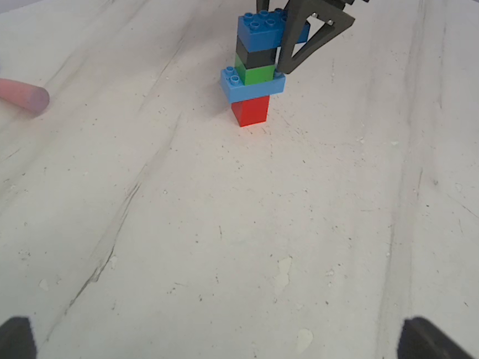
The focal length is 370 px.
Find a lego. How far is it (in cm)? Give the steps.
Position in the image: (236, 89)
Endpoints: (220, 83), (282, 91)
Size in pixels = √((282 − 220)² + (91 − 83)²) = 63 px
True size ≈ 6.7 cm
Depth = focal length × true size ÷ size in pixels = 370 × 6.7 ÷ 63 = 39.3 cm
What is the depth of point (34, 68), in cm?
48.6
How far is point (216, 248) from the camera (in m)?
0.330
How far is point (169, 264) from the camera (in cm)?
31.8
